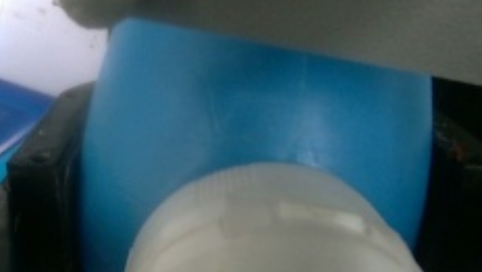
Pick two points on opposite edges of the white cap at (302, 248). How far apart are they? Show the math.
Physical span ≈ 3.4 cm
Opposite edges: (134, 248), (406, 248)
Apparent span = 406 - 134 = 272 px
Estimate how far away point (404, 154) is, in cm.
7.5
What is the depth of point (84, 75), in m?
0.368
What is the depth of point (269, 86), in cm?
6.8
